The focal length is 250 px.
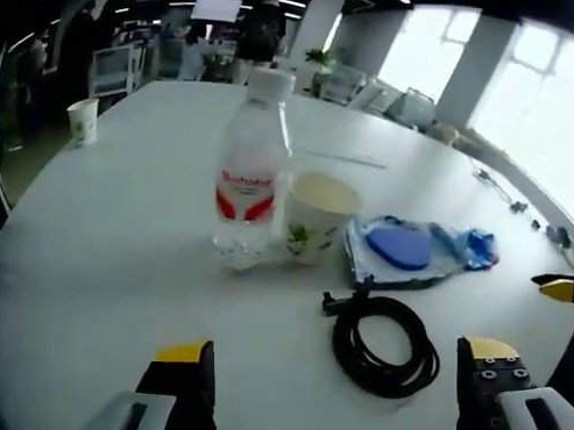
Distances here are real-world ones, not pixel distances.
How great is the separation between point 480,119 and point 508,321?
283.4cm

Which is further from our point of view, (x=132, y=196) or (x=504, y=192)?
(x=504, y=192)

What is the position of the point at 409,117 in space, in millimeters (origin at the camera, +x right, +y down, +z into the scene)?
(1104, -950, 1997)

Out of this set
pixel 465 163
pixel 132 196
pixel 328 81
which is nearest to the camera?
pixel 132 196

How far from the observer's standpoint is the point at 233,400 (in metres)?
0.138

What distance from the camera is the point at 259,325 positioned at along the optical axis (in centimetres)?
19.3

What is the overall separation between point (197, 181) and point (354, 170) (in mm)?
309

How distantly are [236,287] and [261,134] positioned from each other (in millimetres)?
137

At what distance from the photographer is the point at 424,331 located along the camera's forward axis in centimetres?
20.1

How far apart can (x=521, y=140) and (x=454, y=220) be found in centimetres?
233.5

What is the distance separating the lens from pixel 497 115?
1776 millimetres

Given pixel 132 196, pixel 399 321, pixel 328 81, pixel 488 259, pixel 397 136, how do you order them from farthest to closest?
pixel 328 81 > pixel 397 136 > pixel 488 259 > pixel 132 196 > pixel 399 321

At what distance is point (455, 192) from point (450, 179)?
0.104 meters

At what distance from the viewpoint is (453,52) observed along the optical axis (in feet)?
7.436

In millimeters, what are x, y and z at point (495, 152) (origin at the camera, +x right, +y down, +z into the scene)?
(2074, -718, 1803)

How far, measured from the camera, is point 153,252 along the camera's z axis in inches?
8.86

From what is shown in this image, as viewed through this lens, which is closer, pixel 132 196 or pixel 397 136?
pixel 132 196

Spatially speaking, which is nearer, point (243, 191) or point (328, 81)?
point (243, 191)

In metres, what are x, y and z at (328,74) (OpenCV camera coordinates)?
(0.467, -1.852, 2.837)

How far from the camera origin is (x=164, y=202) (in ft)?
0.939

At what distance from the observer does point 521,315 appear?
0.254m

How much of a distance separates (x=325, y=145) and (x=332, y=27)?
579.6cm

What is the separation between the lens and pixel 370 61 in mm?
4075
